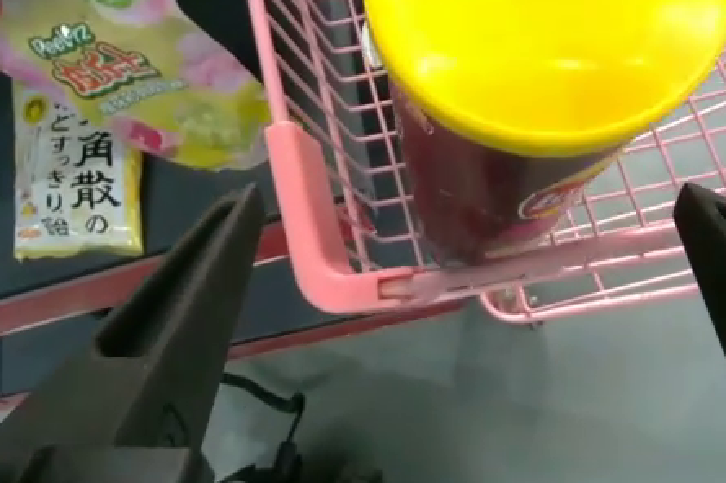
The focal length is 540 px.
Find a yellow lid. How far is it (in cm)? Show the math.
Pixel: (548, 30)
Edges: (374, 41), (725, 41)
Size in the image = 725 - 374 = 351 px
Real size ≈ 6.3 cm
Depth = focal length × real size / size in the image = 540 × 6.3 / 351 = 9.7 cm
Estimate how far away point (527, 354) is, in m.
0.881
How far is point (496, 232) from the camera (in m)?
0.164
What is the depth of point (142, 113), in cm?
39.2
